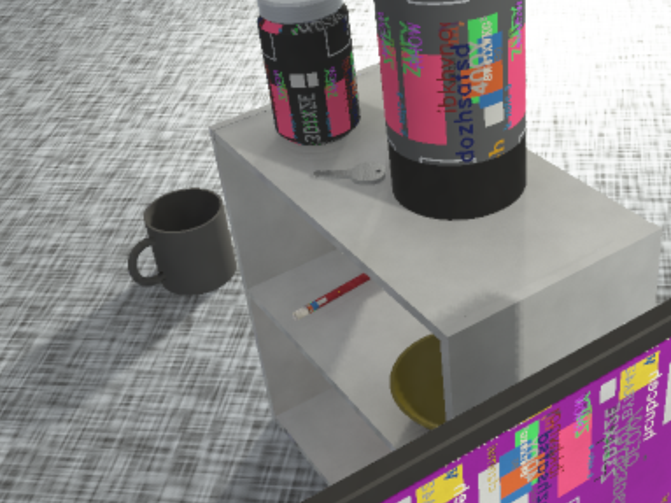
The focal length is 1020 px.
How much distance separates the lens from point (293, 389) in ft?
3.076

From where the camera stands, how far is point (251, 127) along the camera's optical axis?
0.762m

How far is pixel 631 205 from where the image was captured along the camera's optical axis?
3.798ft

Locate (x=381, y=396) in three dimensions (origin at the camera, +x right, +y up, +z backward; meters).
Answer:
(0.033, -0.105, -0.731)

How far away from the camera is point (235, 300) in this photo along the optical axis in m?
1.102

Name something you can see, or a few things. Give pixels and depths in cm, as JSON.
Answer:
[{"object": "key", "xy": [356, 174], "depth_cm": 68.5}, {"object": "mug", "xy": [186, 251], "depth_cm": 108.4}, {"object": "jar", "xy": [309, 56], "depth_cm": 68.2}]

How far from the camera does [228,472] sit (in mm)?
903

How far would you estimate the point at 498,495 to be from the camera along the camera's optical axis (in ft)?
1.072

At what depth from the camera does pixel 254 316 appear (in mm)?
871

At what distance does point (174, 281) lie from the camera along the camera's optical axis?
1.113 metres

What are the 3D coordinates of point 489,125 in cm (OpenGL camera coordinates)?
(9.1, 7.4, -59.8)
